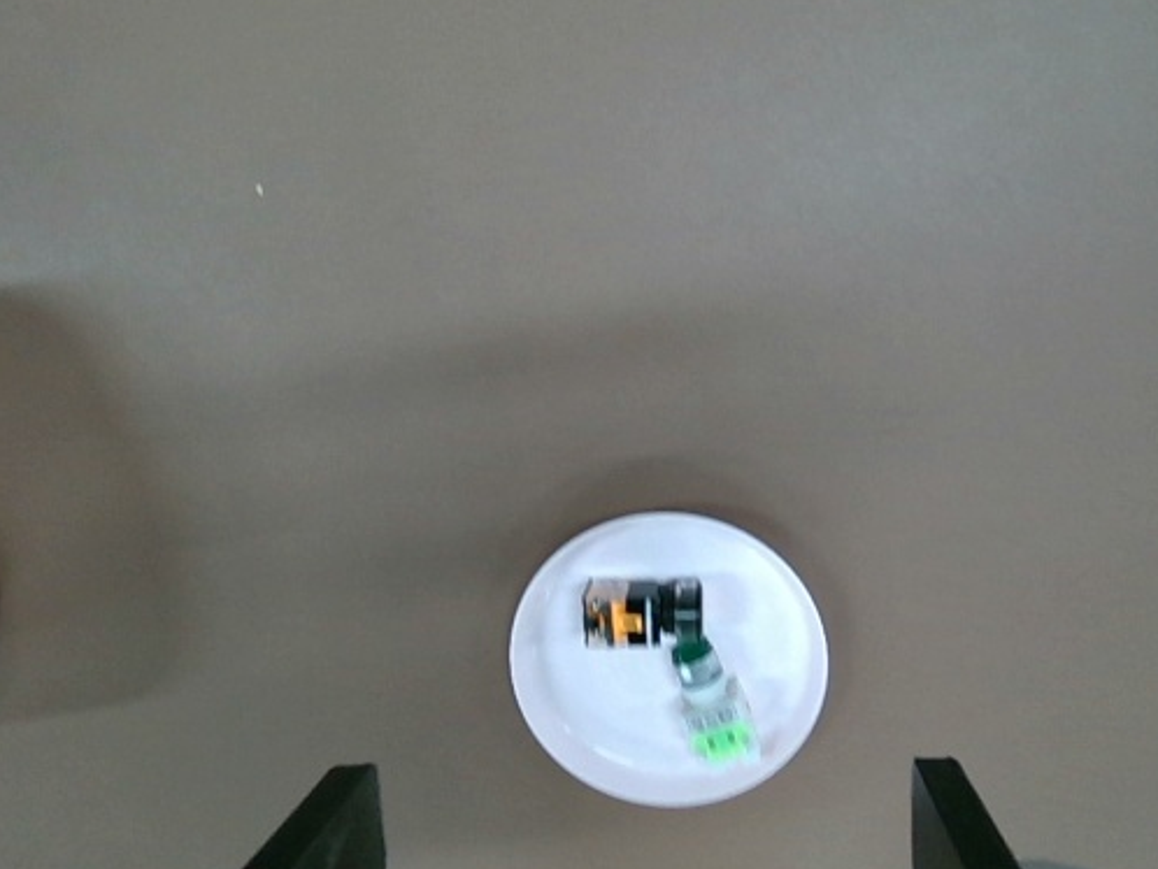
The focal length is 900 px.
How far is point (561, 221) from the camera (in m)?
0.481
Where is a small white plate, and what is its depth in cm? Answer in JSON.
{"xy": [598, 707], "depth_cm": 54.1}
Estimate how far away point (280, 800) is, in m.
0.568
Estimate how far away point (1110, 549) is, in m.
0.516
